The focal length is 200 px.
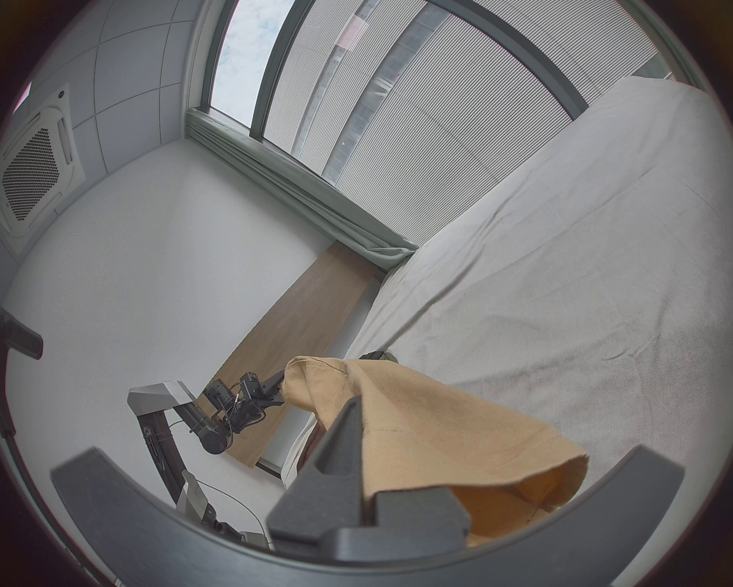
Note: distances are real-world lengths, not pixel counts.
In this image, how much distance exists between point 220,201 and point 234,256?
51.1 centimetres

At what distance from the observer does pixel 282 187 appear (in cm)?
125.5

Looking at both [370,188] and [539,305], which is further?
[370,188]

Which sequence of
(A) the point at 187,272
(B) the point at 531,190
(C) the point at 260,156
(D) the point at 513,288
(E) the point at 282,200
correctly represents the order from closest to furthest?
(D) the point at 513,288 → (B) the point at 531,190 → (A) the point at 187,272 → (C) the point at 260,156 → (E) the point at 282,200

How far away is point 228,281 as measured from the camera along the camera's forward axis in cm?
101.5

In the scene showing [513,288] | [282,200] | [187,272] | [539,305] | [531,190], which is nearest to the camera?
[539,305]

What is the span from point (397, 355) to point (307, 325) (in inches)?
25.57

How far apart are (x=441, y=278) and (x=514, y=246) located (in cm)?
29.1

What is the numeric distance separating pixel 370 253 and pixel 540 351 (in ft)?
3.842

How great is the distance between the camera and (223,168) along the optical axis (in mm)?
1280

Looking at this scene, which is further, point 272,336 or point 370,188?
point 370,188

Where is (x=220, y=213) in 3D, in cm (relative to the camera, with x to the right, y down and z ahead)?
(-101.7, -56.2, 113.7)

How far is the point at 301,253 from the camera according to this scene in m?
1.312

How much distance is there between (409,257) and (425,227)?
242 millimetres

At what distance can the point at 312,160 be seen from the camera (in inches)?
49.49

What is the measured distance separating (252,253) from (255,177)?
0.660m

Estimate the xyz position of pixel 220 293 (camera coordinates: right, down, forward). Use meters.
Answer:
(-0.822, -0.005, 0.967)

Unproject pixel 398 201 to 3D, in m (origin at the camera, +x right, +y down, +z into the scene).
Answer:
(0.221, -0.617, 1.235)

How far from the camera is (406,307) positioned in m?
0.799

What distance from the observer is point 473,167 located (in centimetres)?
90.3

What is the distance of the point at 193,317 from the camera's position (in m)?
0.850

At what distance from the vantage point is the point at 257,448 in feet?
2.284
